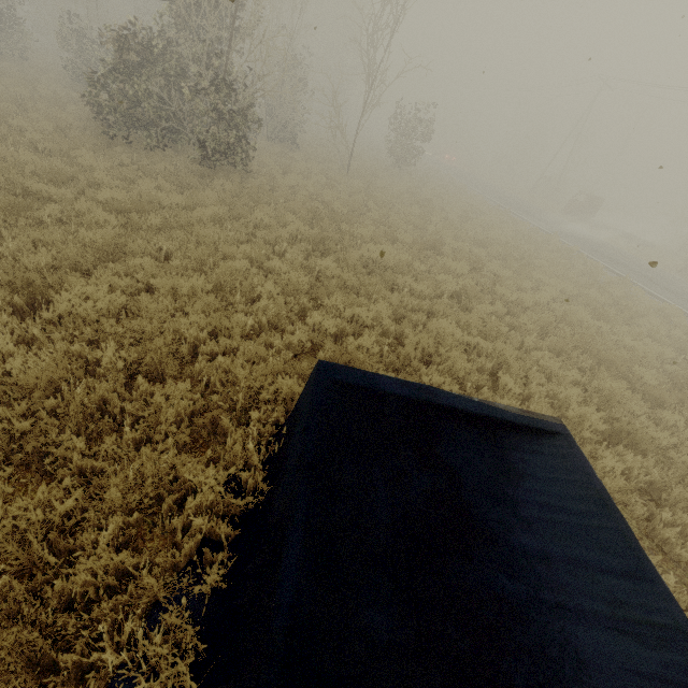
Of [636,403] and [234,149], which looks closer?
[636,403]

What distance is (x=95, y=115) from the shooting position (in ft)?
46.2

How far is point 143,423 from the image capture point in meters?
4.20

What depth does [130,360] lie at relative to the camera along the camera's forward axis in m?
4.53

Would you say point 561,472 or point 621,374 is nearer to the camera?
point 561,472

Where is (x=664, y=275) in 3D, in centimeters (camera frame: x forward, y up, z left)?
(1995, 396, -1861)

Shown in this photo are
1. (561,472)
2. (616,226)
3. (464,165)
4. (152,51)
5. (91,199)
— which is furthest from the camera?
(464,165)

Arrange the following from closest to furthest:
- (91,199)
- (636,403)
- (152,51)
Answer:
(636,403) < (91,199) < (152,51)

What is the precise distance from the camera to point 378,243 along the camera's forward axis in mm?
10898

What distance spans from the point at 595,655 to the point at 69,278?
684 cm

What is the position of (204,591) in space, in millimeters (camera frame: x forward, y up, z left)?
(2828, -2037, 1145)

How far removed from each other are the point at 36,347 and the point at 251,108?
1139 cm

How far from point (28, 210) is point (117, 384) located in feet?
17.1

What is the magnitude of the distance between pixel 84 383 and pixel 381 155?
3475cm

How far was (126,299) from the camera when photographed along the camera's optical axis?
5652mm

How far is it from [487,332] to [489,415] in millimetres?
4580

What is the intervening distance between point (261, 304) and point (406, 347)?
2.74 meters

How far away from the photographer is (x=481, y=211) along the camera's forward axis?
21.2m

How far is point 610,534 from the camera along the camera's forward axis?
2.84 m

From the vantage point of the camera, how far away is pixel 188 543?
3.07m

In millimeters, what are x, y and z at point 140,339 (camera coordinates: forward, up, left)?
(5078, 71, 3007)

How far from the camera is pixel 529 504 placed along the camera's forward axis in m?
3.16

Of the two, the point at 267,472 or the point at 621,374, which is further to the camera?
the point at 621,374
